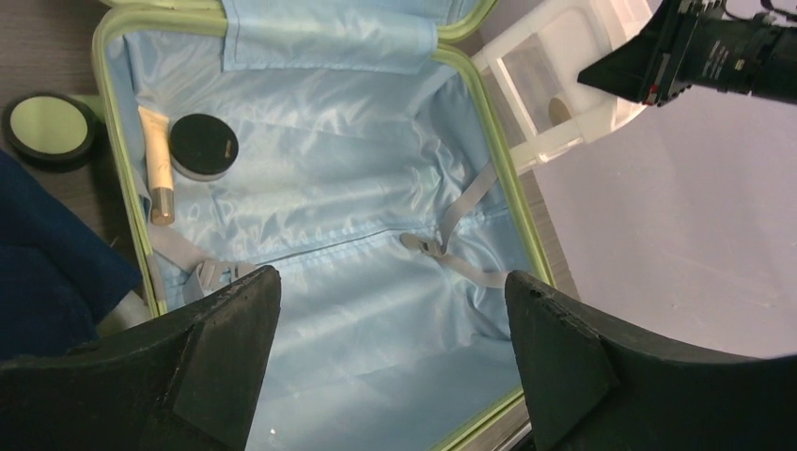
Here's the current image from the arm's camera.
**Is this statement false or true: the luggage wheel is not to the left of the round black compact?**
false

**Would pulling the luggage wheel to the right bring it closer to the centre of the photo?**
yes

